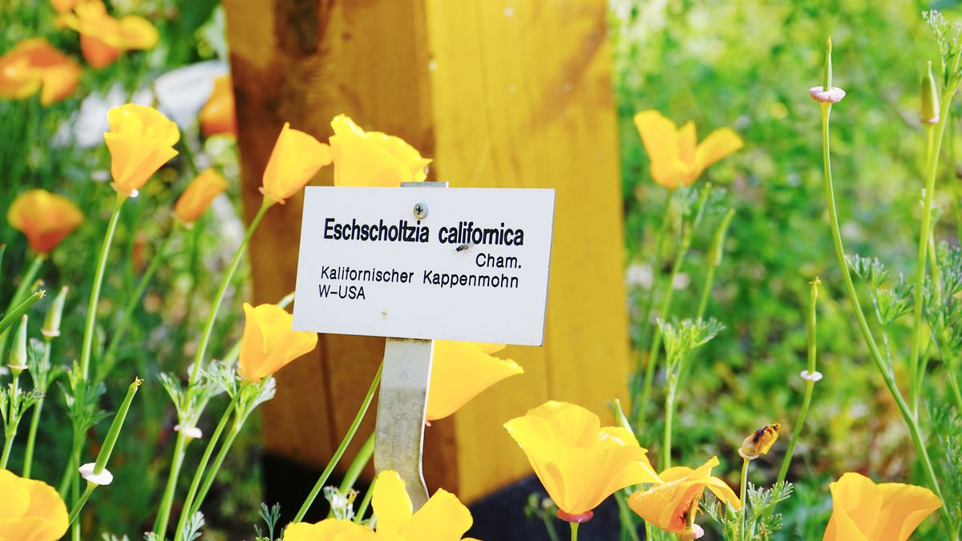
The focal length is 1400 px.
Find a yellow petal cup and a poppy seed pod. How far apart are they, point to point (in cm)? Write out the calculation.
Yellow petal cup: pixel (579, 456), depth ≈ 50.5 cm
Poppy seed pod: pixel (929, 98), depth ≈ 55.2 cm
Gap across the image ≈ 19.6 cm
Depth gap = 55.2 − 50.5 = 4.7 cm
Straight-line distance = √(gap across the image² + depth gap²) = √(19.6² + 4.7²) = 20.2 cm
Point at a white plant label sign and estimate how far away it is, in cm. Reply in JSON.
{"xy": [426, 264], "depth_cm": 55.4}
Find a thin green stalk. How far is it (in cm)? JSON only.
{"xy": [865, 325], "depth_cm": 54.3}
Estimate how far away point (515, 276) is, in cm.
53.8
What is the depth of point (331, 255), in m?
0.569
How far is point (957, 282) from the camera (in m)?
0.582
